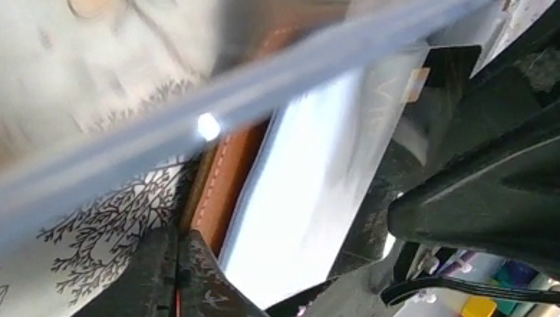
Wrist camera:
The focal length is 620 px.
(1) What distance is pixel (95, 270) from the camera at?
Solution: In camera coordinates, pixel (95, 270) has a depth of 5.2 in.
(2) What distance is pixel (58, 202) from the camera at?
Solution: In camera coordinates, pixel (58, 202) has a depth of 4.4 in.
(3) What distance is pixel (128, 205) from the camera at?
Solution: In camera coordinates, pixel (128, 205) has a depth of 5.2 in.
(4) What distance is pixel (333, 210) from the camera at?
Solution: In camera coordinates, pixel (333, 210) has a depth of 8.1 in.
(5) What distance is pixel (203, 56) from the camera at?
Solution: In camera coordinates, pixel (203, 56) has a depth of 5.0 in.
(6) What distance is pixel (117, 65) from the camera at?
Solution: In camera coordinates, pixel (117, 65) has a depth of 4.2 in.
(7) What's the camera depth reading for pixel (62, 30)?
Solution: The estimated depth of pixel (62, 30) from the camera is 3.7 in.
